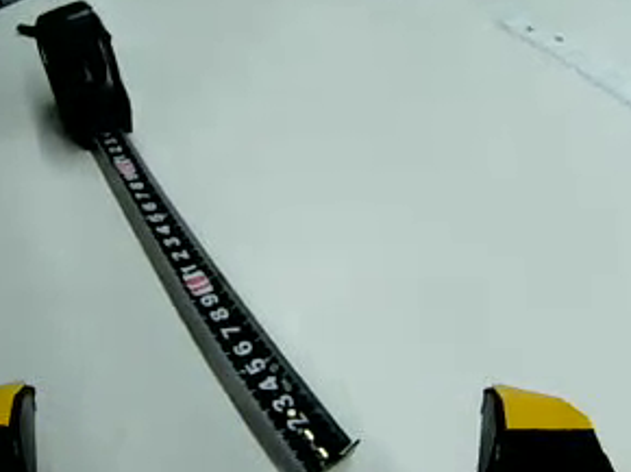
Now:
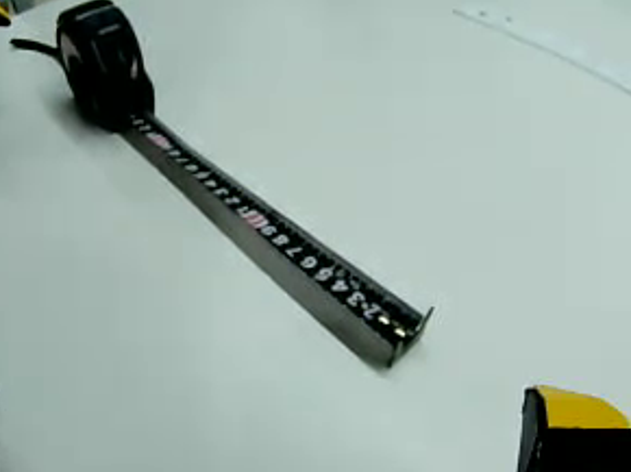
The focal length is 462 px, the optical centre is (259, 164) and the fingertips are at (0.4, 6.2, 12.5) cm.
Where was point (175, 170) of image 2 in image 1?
[132, 207]
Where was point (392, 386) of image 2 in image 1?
out of view
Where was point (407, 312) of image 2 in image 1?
[336, 431]
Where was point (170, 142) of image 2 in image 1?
[136, 170]
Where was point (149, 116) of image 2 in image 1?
[122, 135]
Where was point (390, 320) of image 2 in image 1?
[315, 436]
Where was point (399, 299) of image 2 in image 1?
[329, 415]
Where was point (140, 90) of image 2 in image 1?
[116, 104]
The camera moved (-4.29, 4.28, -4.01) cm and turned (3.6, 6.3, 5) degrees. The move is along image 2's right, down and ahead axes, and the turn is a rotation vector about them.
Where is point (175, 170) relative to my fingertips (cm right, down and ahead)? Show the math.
Same point in image 1: (132, 207)
Lens distortion: small
Without the rotation = (132, 207) rotated by (-3.6, -6.3, -5) degrees = (80, 252)
Shift in x = 80 − 175 = -95 px
Pixels from centre = 80 − 259 = -179 px
Depth = (focal length × move right − pixels from centre × move ahead) / shift = (462 × (-4.29) − (-179) × (-4.01)) / (-95) = (-1981.98 − 717.79) / (-95) = -2699.77 / (-95) = 28.4 cm
Right of the camera = (x − centre x) × depth / focal length = (175 − 259) × 28.4 / 462 = -5.2 cm
Down from the camera = (y − centre y) × depth / focal length = (170 − 164) × 28.4 / 462 = 0.4 cm
From the fingertips = (right, down, depth) − fingertips = (-5.2, 0.4, 28.4) − (0.4, 6.2, 12.5) = (-5.6, -5.8, 15.9) cm
Would closing now pinch that exact spot? no
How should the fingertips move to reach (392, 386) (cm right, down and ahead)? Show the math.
Same point in image 1: out of view, so can't triangulate
Depth ≈ 17.5 cm
Right of the camera ≈ 5.7 cm
Down from the camera ≈ 9.5 cm
From the fingertips = (right, down, depth) − fingertips = (5.7, 9.5, 17.5) − (0.4, 6.2, 12.5) = (5.3, 3.3, 5.0) cm
Would closing now pinch that exact spot? no
